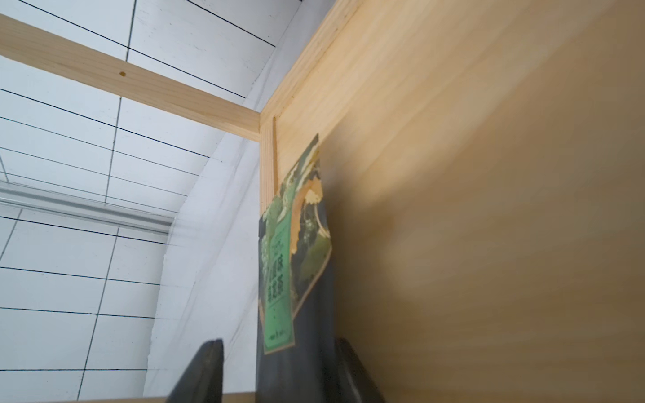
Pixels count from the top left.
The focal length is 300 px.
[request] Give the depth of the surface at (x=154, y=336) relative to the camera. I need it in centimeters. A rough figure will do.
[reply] 50 cm
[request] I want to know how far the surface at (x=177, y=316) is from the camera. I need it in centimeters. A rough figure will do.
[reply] 40 cm
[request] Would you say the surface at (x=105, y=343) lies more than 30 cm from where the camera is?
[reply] yes
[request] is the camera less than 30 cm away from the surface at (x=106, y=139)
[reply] no
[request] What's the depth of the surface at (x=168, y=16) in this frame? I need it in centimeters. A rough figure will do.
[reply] 27 cm
